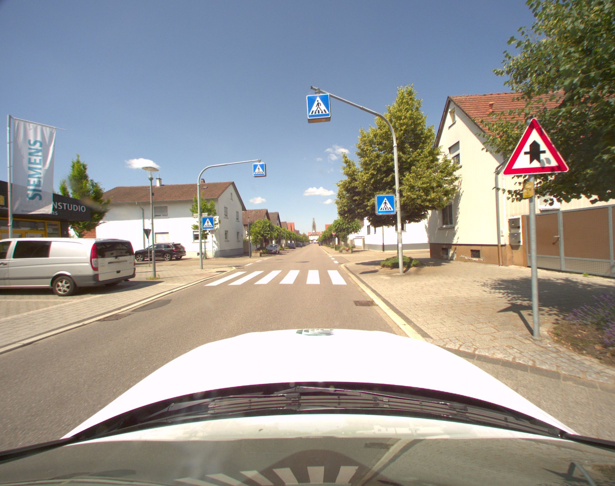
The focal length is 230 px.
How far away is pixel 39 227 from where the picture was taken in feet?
48.6

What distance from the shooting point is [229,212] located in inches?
1143

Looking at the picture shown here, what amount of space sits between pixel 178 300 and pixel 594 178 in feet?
29.2

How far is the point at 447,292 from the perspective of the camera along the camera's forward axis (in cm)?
611

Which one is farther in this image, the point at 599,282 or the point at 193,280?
the point at 193,280

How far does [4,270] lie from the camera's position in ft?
24.0

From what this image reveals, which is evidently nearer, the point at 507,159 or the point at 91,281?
the point at 507,159

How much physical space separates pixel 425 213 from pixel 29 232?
73.5 ft

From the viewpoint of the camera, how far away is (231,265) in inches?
670

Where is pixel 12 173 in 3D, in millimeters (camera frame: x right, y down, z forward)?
(-12476, -2794, 9607)

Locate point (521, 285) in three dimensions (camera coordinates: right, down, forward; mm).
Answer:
(5518, 1149, 6058)

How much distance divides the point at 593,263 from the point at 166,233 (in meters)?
31.4

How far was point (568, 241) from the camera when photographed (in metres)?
6.89

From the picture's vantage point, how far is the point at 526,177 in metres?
3.30

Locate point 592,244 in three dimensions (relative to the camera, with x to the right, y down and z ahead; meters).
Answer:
(7.63, 0.07, 6.25)

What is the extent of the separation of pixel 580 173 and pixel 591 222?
4988 millimetres

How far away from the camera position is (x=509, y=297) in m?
5.23

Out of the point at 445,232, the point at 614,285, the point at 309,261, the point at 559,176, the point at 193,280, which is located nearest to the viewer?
the point at 559,176

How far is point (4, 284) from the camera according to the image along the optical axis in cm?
734

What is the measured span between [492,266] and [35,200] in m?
19.5

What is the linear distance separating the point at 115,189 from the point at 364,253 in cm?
3288

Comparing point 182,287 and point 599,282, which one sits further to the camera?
point 182,287

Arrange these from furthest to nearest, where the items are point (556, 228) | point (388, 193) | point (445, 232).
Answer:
point (445, 232) > point (388, 193) > point (556, 228)
